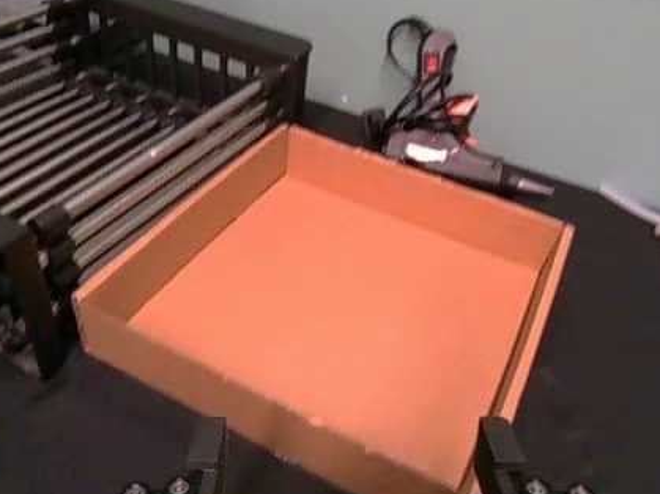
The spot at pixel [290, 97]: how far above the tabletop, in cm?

5.9

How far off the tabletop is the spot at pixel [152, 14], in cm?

8.5

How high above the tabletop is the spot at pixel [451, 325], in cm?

0.0

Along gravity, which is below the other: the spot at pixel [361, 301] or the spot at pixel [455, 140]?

spot at pixel [361, 301]

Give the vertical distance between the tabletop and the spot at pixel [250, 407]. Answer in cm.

2.4

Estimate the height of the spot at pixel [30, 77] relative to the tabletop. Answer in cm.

3.1

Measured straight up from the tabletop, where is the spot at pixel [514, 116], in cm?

4.0

